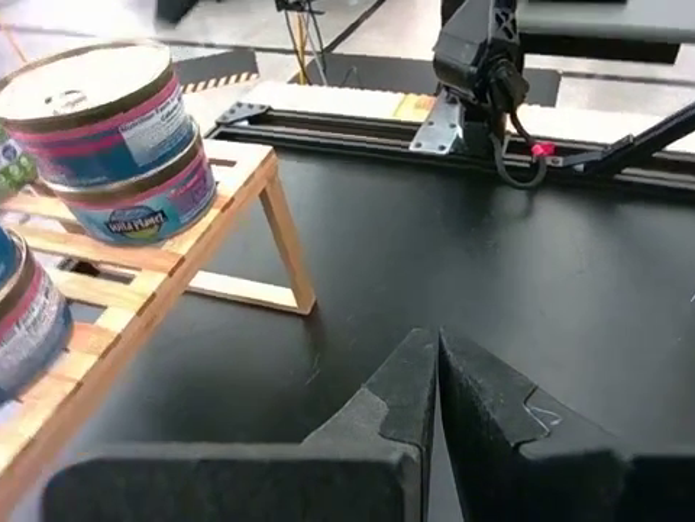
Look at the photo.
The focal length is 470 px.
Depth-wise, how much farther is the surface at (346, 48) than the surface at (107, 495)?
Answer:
266.3 cm, approximately.
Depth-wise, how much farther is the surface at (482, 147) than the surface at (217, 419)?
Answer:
16.7 cm, approximately.
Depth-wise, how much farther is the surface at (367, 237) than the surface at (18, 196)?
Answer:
17.2 cm, approximately.
